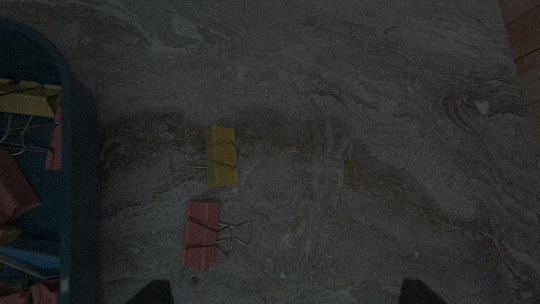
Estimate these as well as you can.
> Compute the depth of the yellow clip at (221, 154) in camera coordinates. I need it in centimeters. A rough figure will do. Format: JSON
{"result_cm": 23}
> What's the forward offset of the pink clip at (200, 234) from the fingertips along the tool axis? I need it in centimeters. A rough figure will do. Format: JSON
{"result_cm": 10}
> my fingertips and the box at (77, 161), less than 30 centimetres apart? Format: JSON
{"result": true}
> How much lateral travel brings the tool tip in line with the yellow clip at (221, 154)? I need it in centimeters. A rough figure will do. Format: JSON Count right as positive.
{"right_cm": -6}
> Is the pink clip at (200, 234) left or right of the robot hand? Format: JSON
{"result": "left"}
